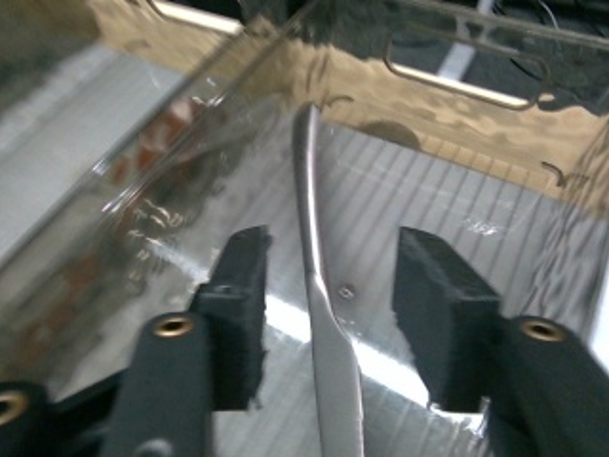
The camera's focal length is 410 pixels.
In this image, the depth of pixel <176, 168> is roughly 191 mm.
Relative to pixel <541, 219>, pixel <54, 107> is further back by 64 mm.
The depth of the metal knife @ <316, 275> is 205 mm.
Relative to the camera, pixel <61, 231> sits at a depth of 151 mm.
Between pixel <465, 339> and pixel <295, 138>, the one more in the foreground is pixel <465, 339>.
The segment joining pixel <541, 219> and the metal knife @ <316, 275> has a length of 125 mm.
